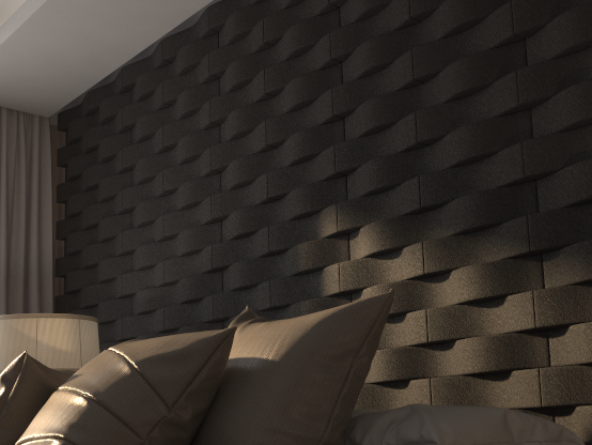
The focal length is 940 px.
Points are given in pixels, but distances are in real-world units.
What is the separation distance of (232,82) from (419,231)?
1.24 meters

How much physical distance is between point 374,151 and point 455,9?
1.75 feet

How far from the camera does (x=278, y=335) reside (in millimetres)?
2258

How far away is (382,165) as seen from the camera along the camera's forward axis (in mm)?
2927

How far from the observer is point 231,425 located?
84.9 inches

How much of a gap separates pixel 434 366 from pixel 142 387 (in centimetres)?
92

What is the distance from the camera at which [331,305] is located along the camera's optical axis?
311 cm

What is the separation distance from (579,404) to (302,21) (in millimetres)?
1742

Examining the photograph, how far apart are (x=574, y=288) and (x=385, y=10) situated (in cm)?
120

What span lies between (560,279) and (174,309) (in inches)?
78.7

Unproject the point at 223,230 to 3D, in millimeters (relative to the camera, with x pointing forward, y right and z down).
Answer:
(3753, -283, 33)

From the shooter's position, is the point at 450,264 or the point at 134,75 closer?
the point at 450,264

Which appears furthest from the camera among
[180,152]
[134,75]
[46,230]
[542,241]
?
[46,230]

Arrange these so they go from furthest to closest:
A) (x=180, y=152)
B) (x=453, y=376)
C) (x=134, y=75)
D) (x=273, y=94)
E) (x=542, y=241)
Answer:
(x=134, y=75), (x=180, y=152), (x=273, y=94), (x=453, y=376), (x=542, y=241)

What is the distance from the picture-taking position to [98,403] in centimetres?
217

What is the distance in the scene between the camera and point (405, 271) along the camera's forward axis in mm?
2819

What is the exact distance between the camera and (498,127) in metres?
2.57

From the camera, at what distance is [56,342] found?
3620 mm

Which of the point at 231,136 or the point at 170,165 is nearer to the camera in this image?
the point at 231,136

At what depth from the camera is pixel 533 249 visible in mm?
2394

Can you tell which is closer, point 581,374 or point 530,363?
point 581,374

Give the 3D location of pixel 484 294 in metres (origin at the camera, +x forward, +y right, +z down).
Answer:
(2.52, 0.51, 0.20)

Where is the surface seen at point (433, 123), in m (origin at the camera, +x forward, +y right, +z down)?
(2.77, 0.41, -0.29)
